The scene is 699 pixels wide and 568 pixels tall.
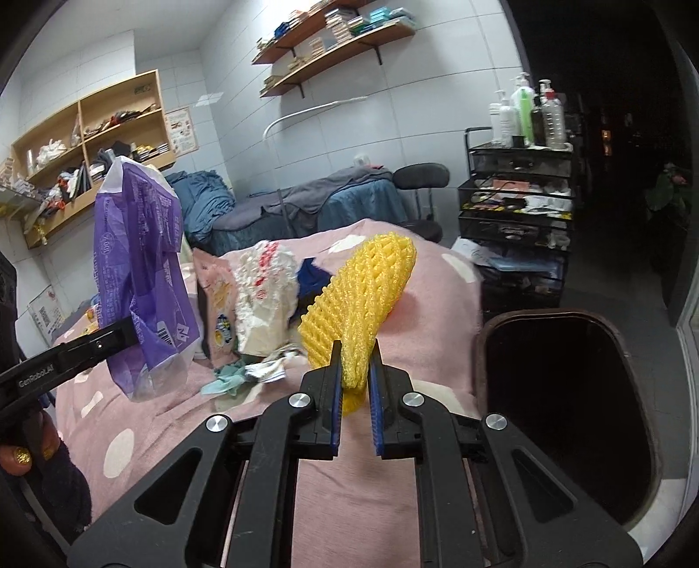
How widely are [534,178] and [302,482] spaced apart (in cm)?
83.7

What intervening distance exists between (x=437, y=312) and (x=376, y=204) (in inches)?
40.60

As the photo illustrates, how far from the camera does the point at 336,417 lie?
0.073 meters

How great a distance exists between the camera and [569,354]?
0.939 ft

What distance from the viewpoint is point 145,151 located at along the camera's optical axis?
4.657ft

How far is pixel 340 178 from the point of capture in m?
1.204

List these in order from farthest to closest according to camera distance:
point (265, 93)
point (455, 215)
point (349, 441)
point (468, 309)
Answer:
point (265, 93)
point (455, 215)
point (468, 309)
point (349, 441)

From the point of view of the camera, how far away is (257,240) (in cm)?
136.7

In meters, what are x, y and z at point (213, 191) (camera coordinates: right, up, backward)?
(-1.295, 0.835, -2.125)

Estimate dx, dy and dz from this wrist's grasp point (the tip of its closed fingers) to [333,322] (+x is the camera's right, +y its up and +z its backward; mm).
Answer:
(-11, 17, -1)

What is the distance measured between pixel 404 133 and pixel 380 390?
1504 millimetres

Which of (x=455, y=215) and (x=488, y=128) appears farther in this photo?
(x=455, y=215)

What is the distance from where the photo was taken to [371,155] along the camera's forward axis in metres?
1.507

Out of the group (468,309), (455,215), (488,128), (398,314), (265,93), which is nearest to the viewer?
(398,314)

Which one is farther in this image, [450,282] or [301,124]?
[301,124]

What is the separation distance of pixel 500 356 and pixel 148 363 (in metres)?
0.379

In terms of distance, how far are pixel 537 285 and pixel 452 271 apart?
0.454 meters

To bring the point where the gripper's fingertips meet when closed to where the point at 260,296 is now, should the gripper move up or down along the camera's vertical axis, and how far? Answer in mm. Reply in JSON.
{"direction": "up", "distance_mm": 23}

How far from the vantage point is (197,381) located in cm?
25.6

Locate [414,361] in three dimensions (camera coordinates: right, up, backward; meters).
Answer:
(0.051, -0.068, -0.219)

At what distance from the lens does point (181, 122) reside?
2.228 m

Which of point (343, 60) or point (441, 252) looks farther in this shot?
point (343, 60)

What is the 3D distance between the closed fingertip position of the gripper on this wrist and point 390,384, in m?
0.043

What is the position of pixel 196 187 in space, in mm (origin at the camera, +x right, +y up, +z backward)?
(-1536, 917, -2170)

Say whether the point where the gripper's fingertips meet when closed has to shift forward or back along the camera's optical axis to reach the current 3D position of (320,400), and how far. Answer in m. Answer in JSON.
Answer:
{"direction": "back", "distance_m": 0.050}

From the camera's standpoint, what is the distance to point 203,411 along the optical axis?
0.704 feet

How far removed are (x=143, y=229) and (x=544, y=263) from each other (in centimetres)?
88.7
